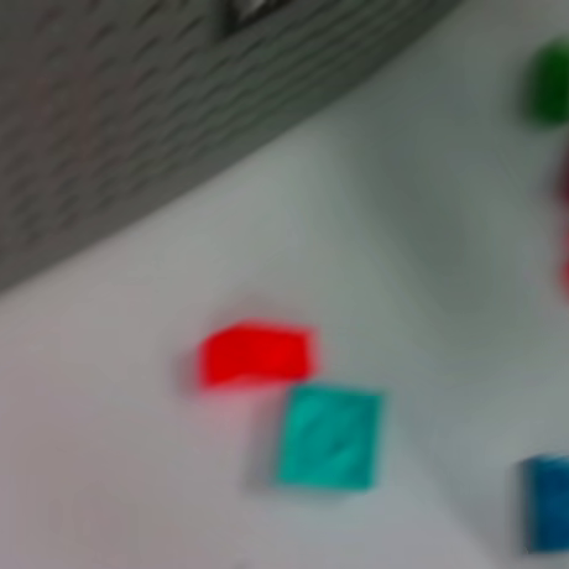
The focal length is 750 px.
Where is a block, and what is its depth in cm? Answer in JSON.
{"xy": [330, 426], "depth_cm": 25.0}
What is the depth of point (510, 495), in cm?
27.1
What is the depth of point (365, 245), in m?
0.279
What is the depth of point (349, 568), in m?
0.247
